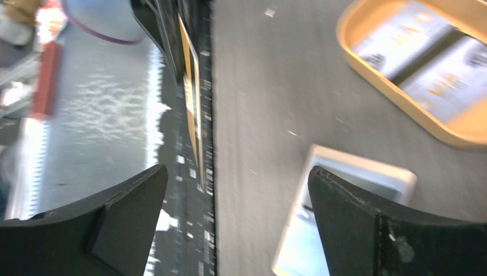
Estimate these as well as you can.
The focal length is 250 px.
[request] I need the approach-axis distance from the fingertips to the white VIP card @ (413, 31). (Unit: inches) Reply in plain English.
[reply] 7.0 inches forward.
[request] Tell me the sideways distance I'd have to cover to line up with the white VIP card @ (413, 31). (Unit: inches) Reply in plain English.
[reply] Something like 7.5 inches right.
